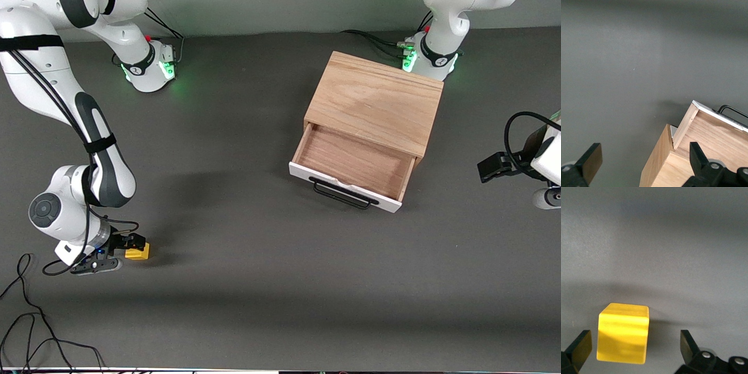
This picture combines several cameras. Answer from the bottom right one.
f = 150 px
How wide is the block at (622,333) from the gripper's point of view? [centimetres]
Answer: 4.8 centimetres
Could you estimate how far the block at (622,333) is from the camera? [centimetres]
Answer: 14.6 centimetres
